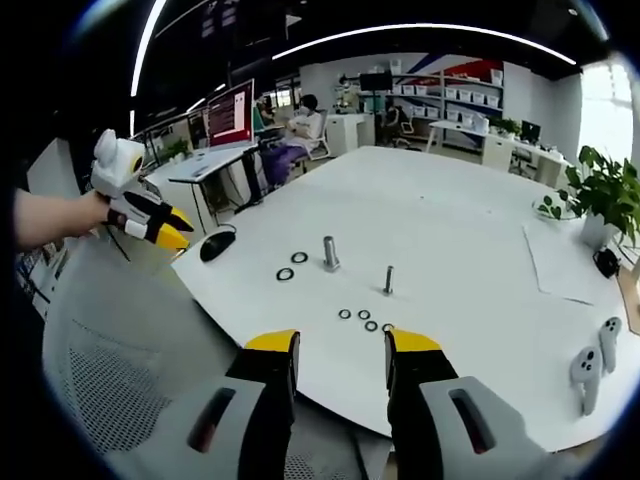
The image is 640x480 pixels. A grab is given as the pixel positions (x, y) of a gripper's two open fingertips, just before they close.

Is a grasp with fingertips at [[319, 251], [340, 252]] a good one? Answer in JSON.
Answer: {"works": true}

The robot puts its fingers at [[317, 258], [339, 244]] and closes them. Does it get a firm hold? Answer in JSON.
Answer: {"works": true}

